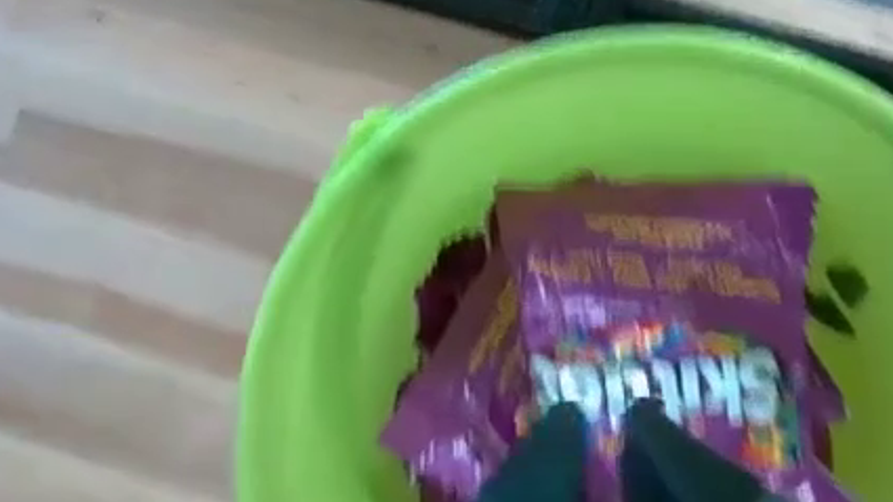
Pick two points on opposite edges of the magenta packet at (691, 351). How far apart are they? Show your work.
True size ≈ 6.3 cm
Edges: (528, 354), (805, 350)
Size in the image = √((805 - 528)² + (354 - 350)²) = 277 px
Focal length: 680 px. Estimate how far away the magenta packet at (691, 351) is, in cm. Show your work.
Depth = focal length × true size / size in the image = 680 × 6.3 / 277 = 15.5 cm
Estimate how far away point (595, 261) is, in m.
0.151
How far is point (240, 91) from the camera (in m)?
0.239
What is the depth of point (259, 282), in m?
0.238
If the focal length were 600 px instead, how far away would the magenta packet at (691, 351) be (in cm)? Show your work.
Depth = focal length × true size / size in the image = 600 × 6.3 / 277 = 13.6 cm
